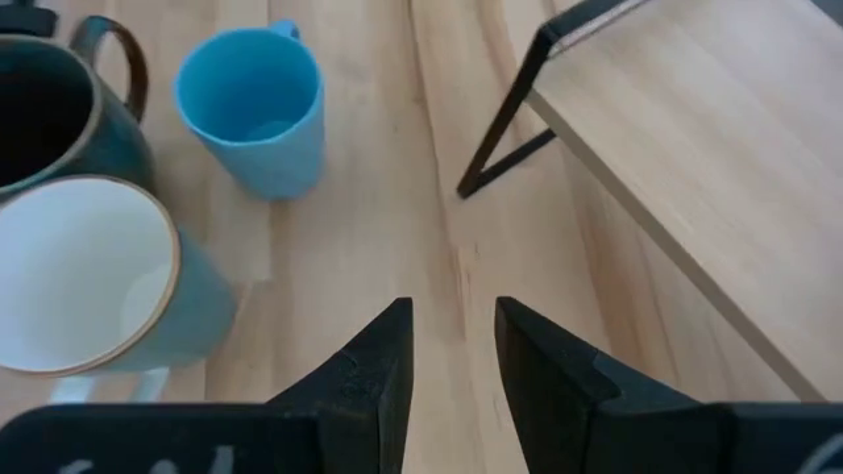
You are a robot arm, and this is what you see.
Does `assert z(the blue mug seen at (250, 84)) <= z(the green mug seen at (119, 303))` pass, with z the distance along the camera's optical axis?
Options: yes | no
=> no
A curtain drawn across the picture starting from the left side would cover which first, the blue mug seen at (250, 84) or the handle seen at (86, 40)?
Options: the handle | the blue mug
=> the handle
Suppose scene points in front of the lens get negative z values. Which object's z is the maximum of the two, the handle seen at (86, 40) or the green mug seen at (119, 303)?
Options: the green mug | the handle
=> the green mug
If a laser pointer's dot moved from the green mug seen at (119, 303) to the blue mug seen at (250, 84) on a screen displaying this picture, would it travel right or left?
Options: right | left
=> right
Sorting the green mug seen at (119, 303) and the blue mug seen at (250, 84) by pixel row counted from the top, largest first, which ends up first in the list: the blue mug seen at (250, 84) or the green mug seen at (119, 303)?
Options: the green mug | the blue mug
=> the green mug
